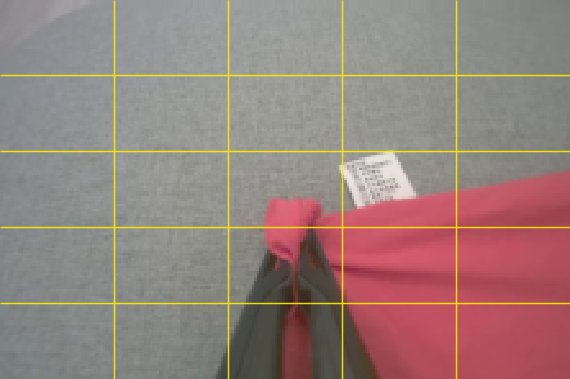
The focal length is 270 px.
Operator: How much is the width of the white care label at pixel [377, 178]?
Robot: 2.5 centimetres
